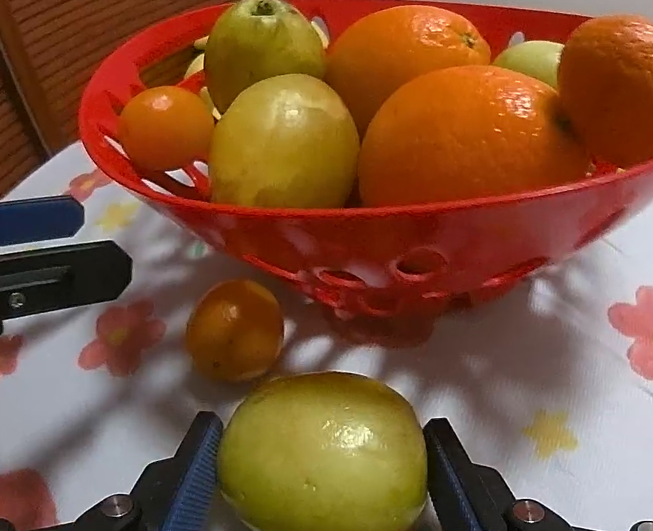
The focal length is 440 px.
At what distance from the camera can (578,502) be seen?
0.106m

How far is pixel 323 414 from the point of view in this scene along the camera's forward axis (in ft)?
0.311

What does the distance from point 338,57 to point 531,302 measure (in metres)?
0.138

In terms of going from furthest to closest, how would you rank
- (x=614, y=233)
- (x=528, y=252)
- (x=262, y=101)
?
(x=614, y=233) → (x=262, y=101) → (x=528, y=252)

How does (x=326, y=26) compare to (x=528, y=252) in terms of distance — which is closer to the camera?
(x=528, y=252)

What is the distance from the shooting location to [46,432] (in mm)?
149

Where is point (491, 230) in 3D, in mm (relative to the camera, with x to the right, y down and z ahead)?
(31, -7, 78)

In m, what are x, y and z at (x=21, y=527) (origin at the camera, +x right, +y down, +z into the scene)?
(-0.119, 0.098, 0.117)

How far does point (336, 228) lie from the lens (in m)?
0.080

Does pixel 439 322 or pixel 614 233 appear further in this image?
pixel 614 233

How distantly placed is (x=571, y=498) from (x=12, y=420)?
22.7 cm

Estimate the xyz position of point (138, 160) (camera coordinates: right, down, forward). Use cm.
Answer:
(-6.5, -3.8, 14.1)

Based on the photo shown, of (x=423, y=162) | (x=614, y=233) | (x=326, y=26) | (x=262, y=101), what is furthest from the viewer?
(x=326, y=26)

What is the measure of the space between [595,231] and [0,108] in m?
0.886

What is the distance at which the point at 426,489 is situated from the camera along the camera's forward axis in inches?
3.84

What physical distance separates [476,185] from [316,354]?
0.281ft

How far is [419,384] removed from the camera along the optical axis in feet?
0.485

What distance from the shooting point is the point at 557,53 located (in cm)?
15.0

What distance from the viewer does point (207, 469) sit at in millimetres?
96

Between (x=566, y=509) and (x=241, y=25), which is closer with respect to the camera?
(x=566, y=509)

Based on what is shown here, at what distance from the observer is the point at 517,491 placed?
11.4 cm

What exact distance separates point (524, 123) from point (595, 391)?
0.318ft

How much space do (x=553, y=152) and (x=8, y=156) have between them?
34.23 inches
